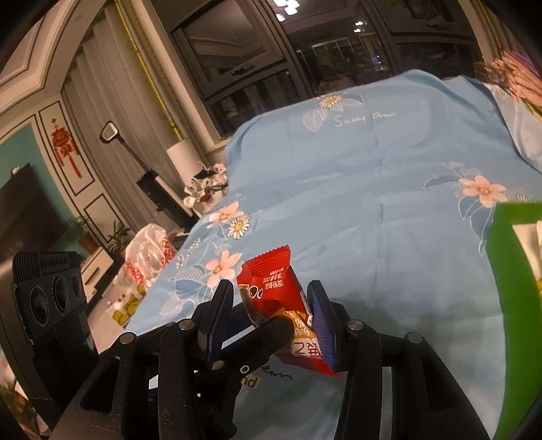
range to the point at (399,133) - 40.5 centimetres.
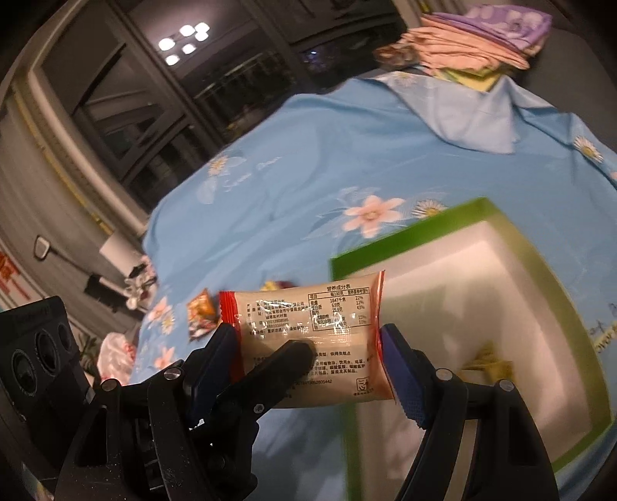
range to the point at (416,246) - 24.8 centimetres.
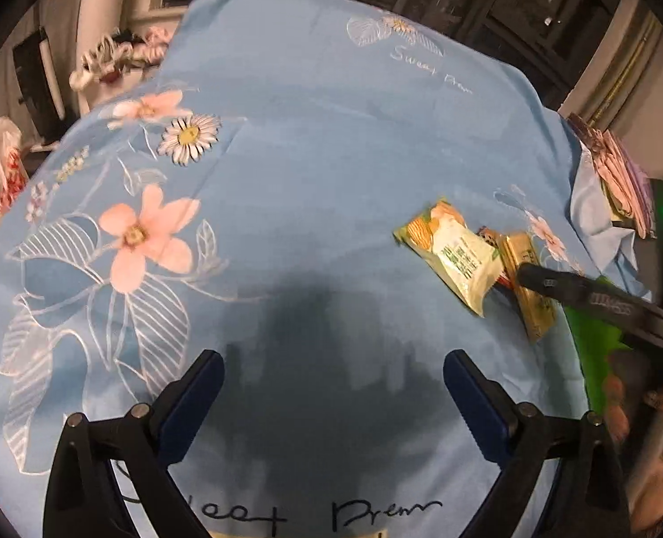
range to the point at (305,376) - 13.2 centimetres.
